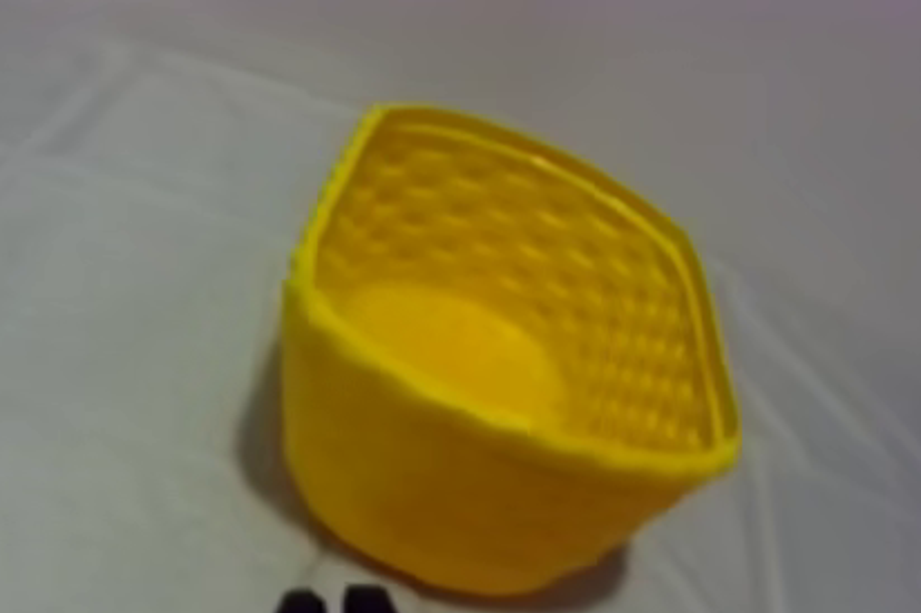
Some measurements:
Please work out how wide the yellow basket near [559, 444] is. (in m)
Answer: About 0.164 m.
